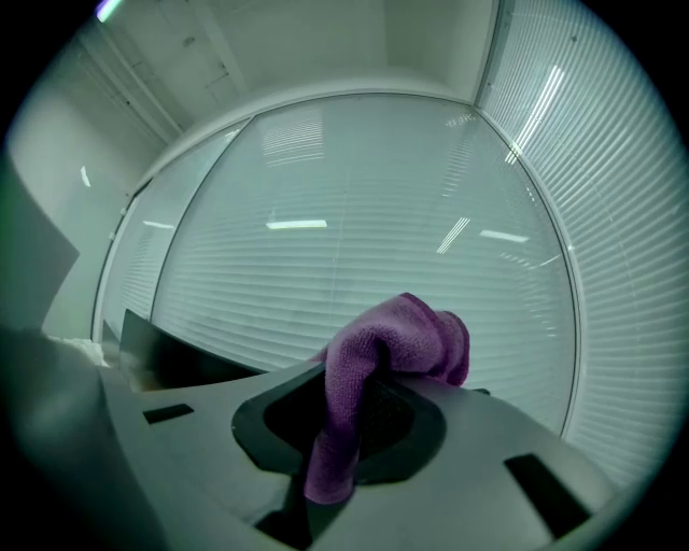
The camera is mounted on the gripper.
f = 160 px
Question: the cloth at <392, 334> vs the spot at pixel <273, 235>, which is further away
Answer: spot at pixel <273, 235>

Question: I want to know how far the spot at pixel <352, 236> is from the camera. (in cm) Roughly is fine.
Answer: 33

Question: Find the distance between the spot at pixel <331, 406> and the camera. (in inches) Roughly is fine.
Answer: 3

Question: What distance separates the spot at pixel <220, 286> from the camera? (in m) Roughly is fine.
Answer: 0.33

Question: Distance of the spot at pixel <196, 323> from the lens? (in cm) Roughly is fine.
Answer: 31

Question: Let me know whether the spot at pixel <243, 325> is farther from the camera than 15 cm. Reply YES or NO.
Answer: YES.

